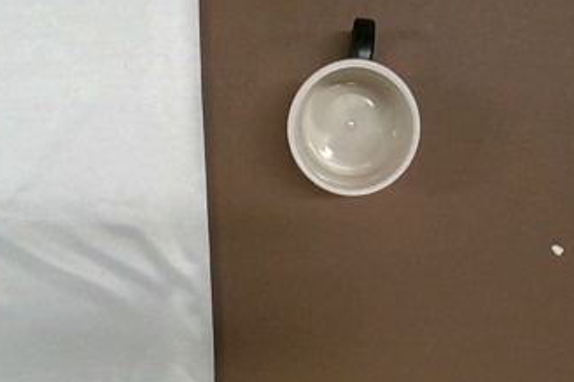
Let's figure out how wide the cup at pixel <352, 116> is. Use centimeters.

Approximately 9.9 centimeters

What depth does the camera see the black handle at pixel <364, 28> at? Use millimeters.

Approximately 518 millimeters

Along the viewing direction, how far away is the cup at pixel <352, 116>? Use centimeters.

Approximately 56.0 centimeters

